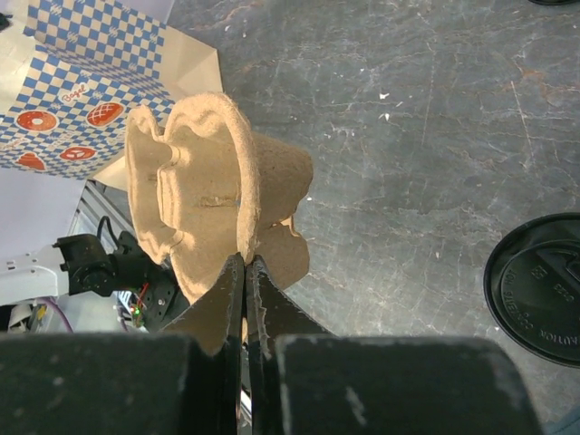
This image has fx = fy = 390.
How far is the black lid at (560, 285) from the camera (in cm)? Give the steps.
Actual span ≈ 8.5 cm
Edges: (560, 214), (560, 362)
Apparent span = 362 − 214 = 148 px
Depth = focal length × actual span / apparent span = 390 × 8.5 / 148 = 22.4 cm
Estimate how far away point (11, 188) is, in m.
0.788
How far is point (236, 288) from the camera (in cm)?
10.6
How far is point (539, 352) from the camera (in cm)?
23.1
